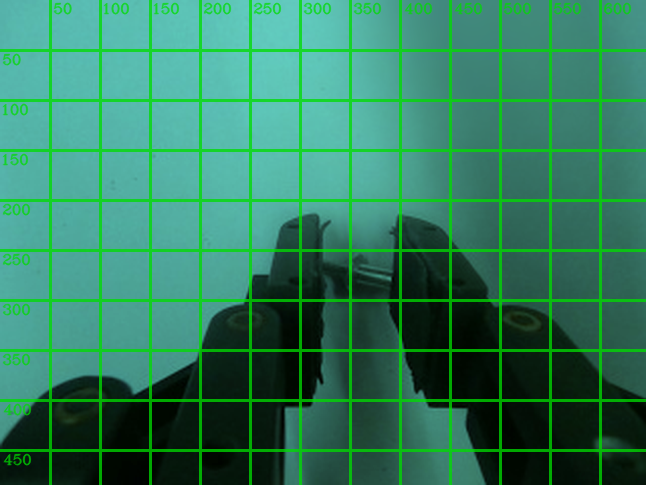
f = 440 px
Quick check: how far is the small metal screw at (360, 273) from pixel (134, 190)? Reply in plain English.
The distance separating the small metal screw at (360, 273) and pixel (134, 190) is roughly 2.4 inches.
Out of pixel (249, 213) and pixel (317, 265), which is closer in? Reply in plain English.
For pixel (249, 213) versus pixel (317, 265), closer to the camera is pixel (317, 265).
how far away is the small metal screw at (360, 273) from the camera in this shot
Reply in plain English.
In camera coordinates, the small metal screw at (360, 273) has a depth of 4.2 inches.
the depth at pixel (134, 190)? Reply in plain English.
Measured from the camera, pixel (134, 190) is 4.5 inches away.
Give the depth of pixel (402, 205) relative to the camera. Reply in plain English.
Pixel (402, 205) appears at a camera distance of 4.4 inches.
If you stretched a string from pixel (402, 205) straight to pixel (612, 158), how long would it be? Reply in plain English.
A straight line from pixel (402, 205) to pixel (612, 158) would be 2.1 inches long.
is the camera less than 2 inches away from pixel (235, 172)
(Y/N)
N
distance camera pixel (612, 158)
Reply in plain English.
From the look of it, pixel (612, 158) is 4.3 inches from the camera.
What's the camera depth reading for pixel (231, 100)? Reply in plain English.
From the lens, pixel (231, 100) is about 4.5 inches away.
